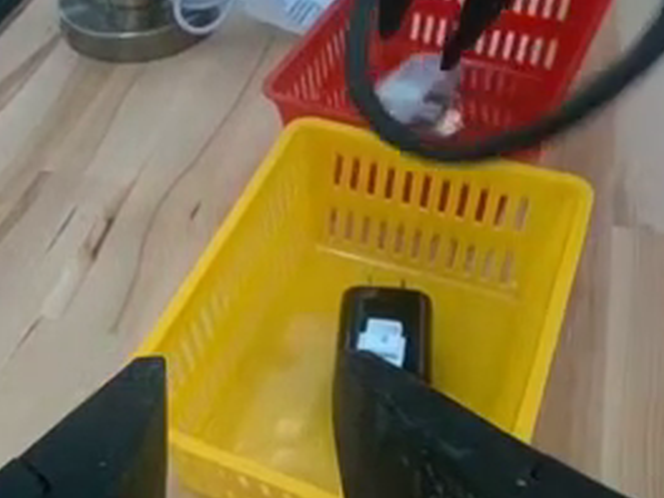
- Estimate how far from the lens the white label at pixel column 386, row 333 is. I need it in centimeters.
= 28.3
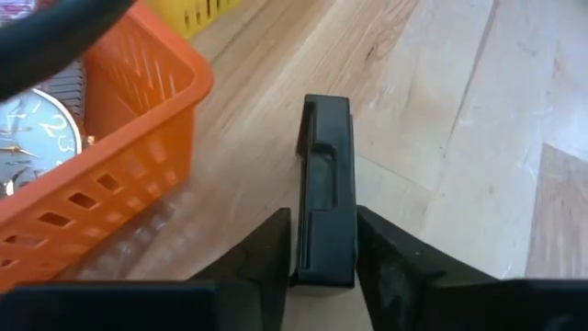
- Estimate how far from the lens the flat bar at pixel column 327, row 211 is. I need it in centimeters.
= 8.5
